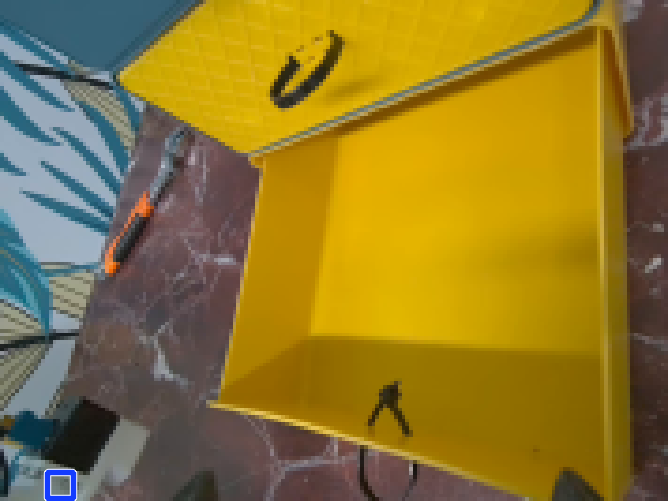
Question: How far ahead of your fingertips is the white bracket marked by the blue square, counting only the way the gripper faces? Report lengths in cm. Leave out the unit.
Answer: 7.6

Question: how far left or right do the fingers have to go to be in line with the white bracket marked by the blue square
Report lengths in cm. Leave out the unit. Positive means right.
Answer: -16.5

